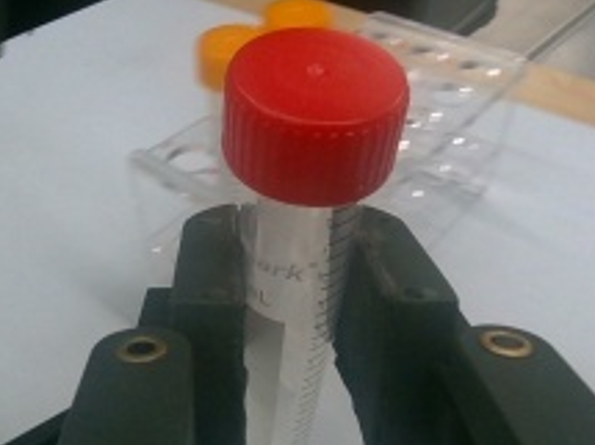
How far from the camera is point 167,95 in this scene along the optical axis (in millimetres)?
383

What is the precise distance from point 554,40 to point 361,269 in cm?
225.5

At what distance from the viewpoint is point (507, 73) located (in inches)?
10.29

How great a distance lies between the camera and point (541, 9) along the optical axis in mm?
2269

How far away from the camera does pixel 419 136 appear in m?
0.229

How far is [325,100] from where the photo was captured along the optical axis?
0.065m

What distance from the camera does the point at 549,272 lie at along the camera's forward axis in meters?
0.275

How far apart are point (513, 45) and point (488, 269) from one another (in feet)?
6.429

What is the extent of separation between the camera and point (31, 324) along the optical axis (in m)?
0.239

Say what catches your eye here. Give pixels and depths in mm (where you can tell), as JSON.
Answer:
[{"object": "red-capped tube", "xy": [311, 120], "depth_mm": 64}, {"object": "orange-capped tubes", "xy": [242, 34]}, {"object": "clear plastic rack", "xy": [435, 98]}]

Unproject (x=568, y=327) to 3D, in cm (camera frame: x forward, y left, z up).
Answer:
(25.1, -10.9, -4.3)

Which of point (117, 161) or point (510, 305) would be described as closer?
point (510, 305)

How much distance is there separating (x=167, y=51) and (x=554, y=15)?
84.22 inches

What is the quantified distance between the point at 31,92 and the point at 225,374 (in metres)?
0.360

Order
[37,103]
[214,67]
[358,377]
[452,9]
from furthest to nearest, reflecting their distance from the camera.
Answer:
[452,9], [37,103], [214,67], [358,377]

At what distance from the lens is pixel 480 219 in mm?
300

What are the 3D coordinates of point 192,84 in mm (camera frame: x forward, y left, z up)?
(395, 69, 90)

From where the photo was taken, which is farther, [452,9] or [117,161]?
[452,9]
